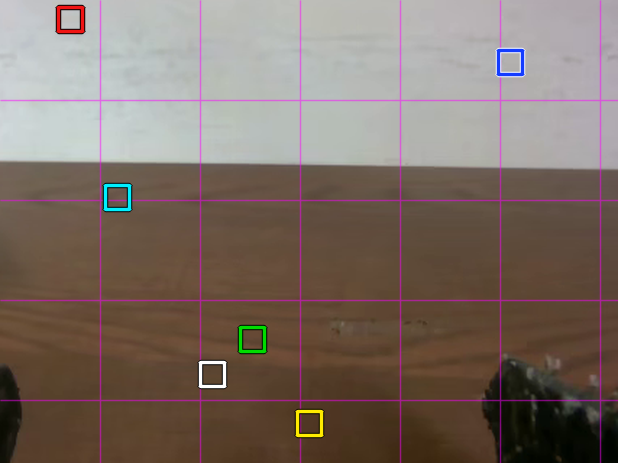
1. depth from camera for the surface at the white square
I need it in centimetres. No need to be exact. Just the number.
31
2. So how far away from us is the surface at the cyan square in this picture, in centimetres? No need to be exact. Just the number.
52
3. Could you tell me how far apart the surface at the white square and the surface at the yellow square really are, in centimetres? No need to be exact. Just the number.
7
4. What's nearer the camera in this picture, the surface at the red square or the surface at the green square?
surface at the green square
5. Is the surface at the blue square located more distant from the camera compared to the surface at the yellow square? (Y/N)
Y
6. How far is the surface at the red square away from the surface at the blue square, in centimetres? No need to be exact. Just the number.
50
